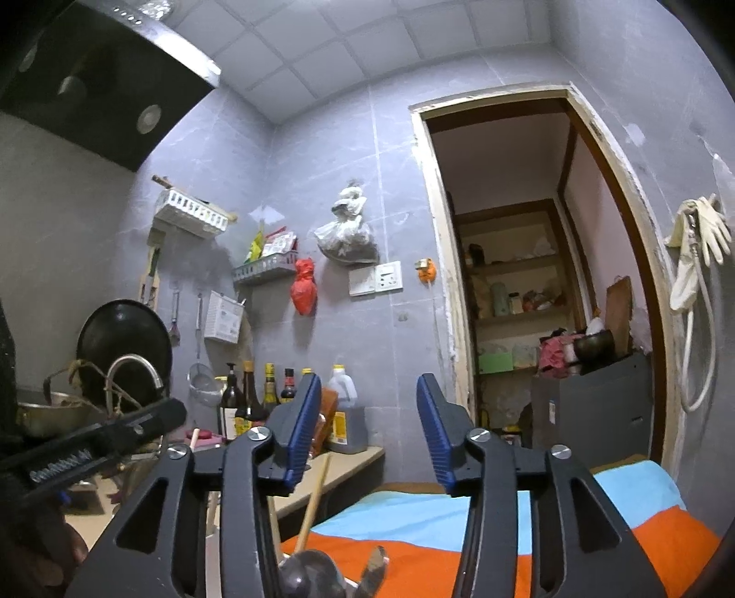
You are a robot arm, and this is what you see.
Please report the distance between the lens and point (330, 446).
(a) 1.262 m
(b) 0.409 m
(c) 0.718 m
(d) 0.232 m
(c) 0.718 m
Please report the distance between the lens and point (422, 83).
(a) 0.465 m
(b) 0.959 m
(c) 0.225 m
(b) 0.959 m
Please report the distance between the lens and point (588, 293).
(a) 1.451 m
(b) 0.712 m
(a) 1.451 m
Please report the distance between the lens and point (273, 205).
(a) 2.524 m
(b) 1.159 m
(b) 1.159 m
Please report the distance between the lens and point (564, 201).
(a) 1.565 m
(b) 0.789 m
(a) 1.565 m
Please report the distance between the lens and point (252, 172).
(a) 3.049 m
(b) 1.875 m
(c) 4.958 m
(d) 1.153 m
(d) 1.153 m
